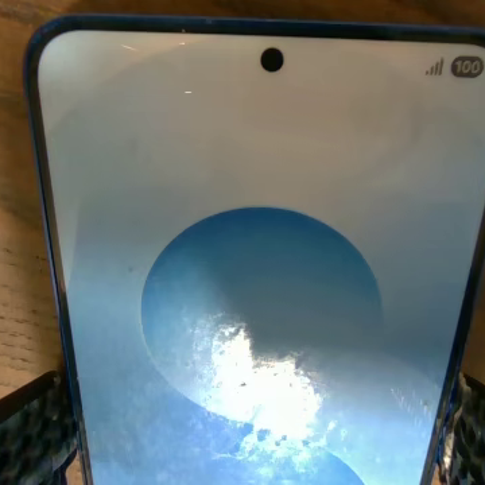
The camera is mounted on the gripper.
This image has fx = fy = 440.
The left-right offset of the phone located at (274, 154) with respect to the end effector is 0.003 m right.
